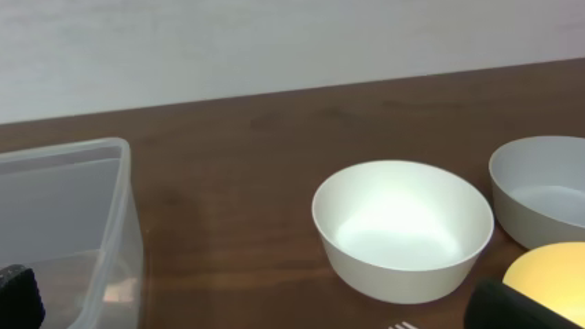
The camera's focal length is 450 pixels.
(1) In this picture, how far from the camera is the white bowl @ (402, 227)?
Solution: 36.9 cm
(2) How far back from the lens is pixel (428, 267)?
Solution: 33.3 cm
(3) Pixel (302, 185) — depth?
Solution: 43.2 cm
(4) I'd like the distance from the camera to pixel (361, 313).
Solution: 30.4 cm
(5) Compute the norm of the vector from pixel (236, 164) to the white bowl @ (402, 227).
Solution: 18.6 cm
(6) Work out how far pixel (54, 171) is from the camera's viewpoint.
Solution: 29.9 cm
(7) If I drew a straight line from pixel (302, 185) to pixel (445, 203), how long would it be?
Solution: 13.2 cm
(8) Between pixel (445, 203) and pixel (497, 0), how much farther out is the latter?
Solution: 22.7 cm
